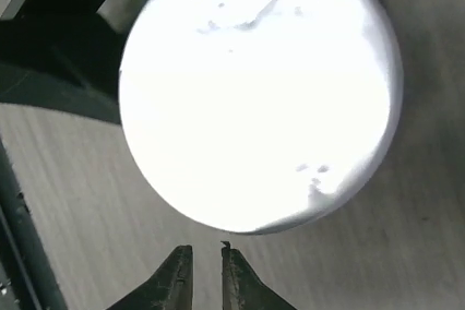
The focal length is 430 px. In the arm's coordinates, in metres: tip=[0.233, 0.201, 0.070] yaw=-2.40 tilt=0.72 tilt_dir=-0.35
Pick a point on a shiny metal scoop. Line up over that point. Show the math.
Shiny metal scoop: pixel (261, 71)
Going straight down, the gripper lands at: (253, 218)
Error right in the picture ≈ 0.021 m
Error up in the picture ≈ 0.060 m
Picture right, in the arm's axes = (cos(yaw), sin(yaw)) = (cos(-2.40), sin(-2.40)) = (-0.737, -0.675)
Picture up, in the arm's axes = (-sin(yaw), cos(yaw)) = (0.675, -0.737)
Move = error right × picture right + error up × picture up = 0.021 × (-0.737, -0.675) + 0.060 × (0.675, -0.737) = (0.025, -0.058) m
Goal = tip + move = (0.233, 0.201) + (0.025, -0.058) = (0.258, 0.143) m
Distance to move = √(0.025² + (-0.058)²) = 0.063 m
Lined up to begin with (within 0.02 m)? 0.063 ≥ 0.02, so no
